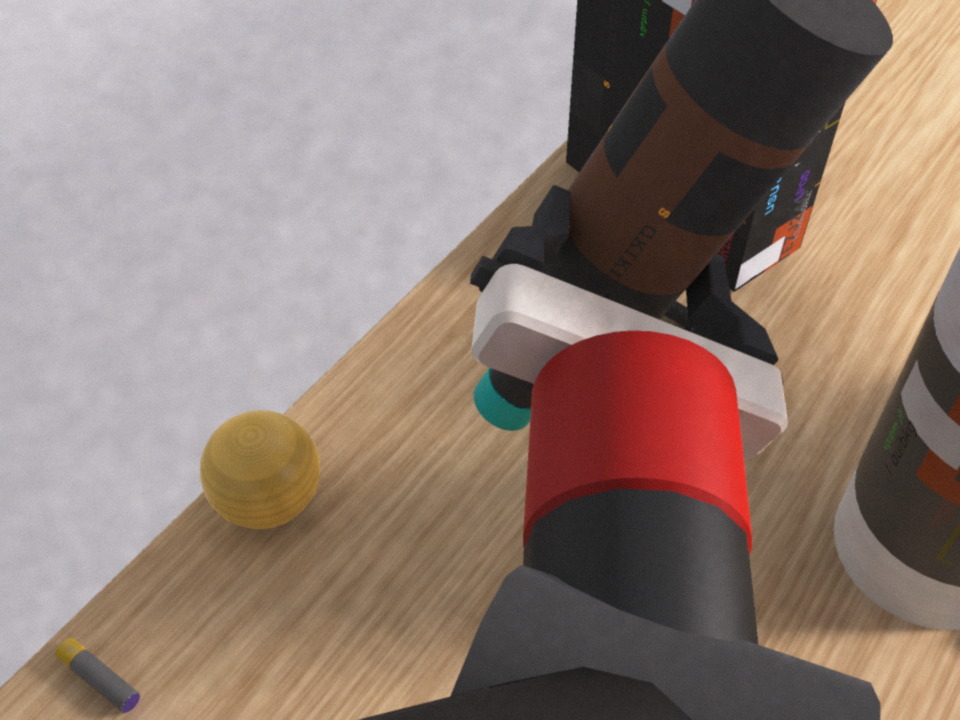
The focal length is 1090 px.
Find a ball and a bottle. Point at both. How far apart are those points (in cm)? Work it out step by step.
Ball: pixel (259, 469), depth ≈ 49.5 cm
Bottle: pixel (701, 151), depth ≈ 35.9 cm
Offset across the image ≈ 21.0 cm
Depth offset = 49.5 - 35.9 = 13.6 cm
Distance = sqrt(offset across the image^2 + depth offset^2) = sqrt(21.0^2 + 13.6^2) = 25.0 cm
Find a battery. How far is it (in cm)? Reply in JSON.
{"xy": [97, 675], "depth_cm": 47.6}
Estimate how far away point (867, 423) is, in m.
0.572
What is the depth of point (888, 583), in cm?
49.1
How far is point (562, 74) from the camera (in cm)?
202.0
